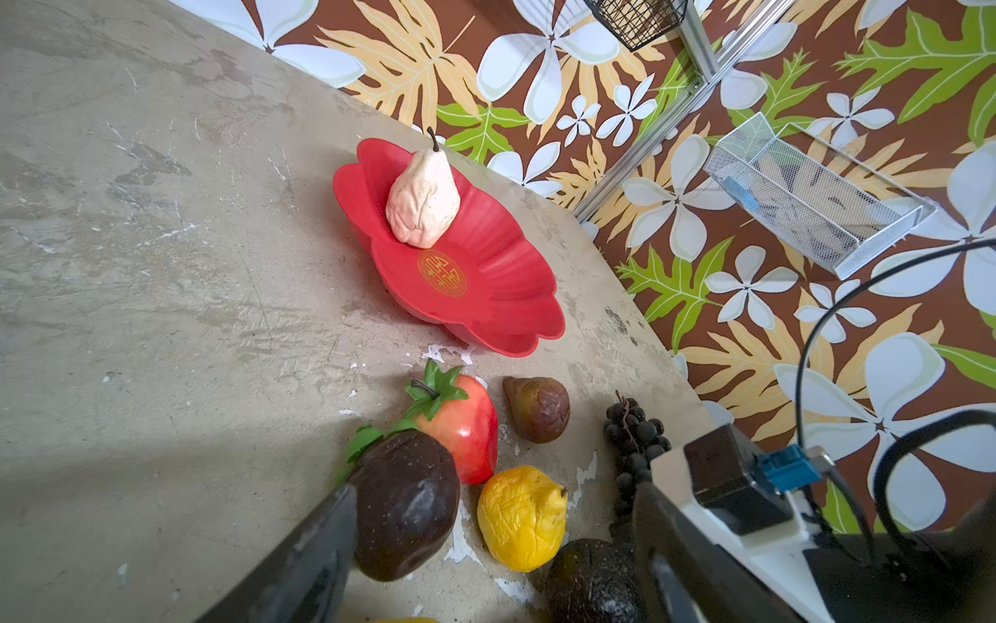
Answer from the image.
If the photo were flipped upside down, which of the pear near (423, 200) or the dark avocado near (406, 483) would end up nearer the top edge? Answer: the dark avocado
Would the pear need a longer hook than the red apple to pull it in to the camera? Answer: yes
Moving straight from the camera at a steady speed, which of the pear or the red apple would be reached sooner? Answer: the red apple
